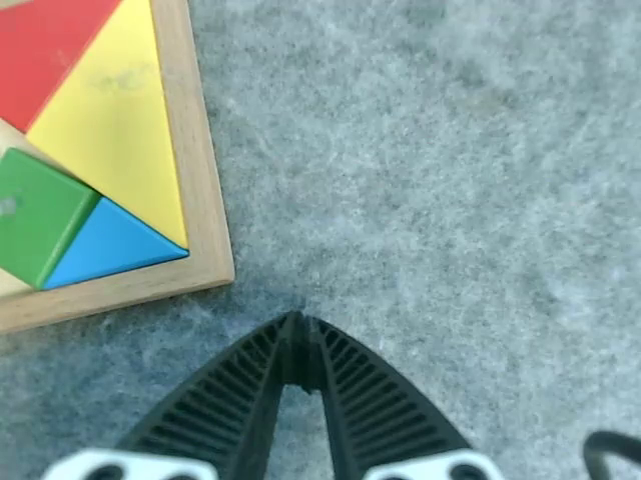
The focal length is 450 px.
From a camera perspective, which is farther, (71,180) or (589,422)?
(71,180)

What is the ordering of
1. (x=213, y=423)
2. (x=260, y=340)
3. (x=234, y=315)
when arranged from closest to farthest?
(x=213, y=423), (x=260, y=340), (x=234, y=315)

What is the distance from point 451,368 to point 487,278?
2.7 cm

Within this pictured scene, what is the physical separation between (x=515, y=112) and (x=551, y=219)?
0.110ft

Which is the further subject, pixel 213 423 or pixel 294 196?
pixel 294 196

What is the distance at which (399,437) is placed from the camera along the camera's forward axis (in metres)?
0.083

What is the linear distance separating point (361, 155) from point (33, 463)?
140 mm

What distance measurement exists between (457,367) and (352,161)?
2.67 inches

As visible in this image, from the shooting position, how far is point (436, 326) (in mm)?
129

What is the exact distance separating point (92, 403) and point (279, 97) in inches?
4.43

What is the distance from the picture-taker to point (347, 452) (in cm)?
8.0

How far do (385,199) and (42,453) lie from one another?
13.2cm

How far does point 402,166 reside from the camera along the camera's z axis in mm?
137

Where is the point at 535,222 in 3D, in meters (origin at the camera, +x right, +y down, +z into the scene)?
(0.058, -0.005, 0.129)

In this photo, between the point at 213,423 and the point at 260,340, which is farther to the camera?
the point at 260,340

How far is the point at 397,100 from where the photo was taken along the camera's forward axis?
14.0 centimetres

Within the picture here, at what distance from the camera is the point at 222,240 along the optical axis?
0.133 meters

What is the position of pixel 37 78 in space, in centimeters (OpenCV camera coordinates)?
(-9.6, -5.3, 14.8)

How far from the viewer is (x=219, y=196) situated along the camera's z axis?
0.449 feet

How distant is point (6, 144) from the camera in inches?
5.84

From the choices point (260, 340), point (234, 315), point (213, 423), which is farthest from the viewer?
point (234, 315)

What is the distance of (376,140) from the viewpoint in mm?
139

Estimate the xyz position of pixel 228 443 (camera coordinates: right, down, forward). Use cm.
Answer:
(-1.9, 3.7, 8.3)
